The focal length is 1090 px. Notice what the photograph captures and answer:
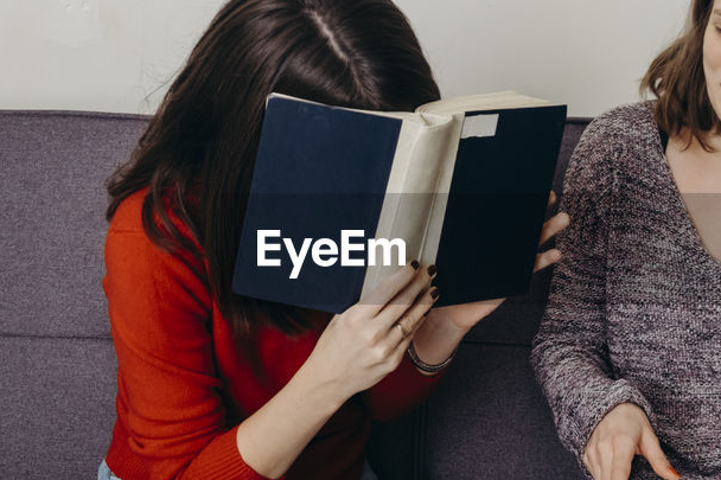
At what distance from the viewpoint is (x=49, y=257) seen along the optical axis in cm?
143

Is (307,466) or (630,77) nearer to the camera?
(307,466)

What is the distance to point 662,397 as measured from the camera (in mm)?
1271

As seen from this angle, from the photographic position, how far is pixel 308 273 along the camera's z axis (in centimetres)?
101

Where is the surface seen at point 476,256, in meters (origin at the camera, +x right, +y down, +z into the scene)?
(0.11, 0.02, 1.07)

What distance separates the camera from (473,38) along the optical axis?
1.61 metres

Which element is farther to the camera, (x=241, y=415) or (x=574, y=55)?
(x=574, y=55)

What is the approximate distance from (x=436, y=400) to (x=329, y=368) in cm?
41

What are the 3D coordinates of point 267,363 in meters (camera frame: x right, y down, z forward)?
(-0.10, 0.13, 1.20)

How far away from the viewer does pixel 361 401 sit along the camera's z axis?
4.26 feet

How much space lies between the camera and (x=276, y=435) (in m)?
1.06

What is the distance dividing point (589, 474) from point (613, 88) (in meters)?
0.62

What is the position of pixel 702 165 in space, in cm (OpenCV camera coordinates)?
(42, -9, 130)

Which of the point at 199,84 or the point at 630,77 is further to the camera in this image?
the point at 630,77

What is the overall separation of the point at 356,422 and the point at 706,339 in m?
0.43

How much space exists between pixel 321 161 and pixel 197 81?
0.20 metres

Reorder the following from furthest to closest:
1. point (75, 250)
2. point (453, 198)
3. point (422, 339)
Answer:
point (75, 250), point (422, 339), point (453, 198)

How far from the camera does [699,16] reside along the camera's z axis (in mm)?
1314

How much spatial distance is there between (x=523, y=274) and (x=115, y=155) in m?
0.60

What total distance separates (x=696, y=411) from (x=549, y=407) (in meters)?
0.20

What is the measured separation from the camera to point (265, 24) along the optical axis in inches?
40.8

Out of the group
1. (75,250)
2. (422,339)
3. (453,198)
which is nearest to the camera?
(453,198)

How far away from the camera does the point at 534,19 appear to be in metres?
1.59
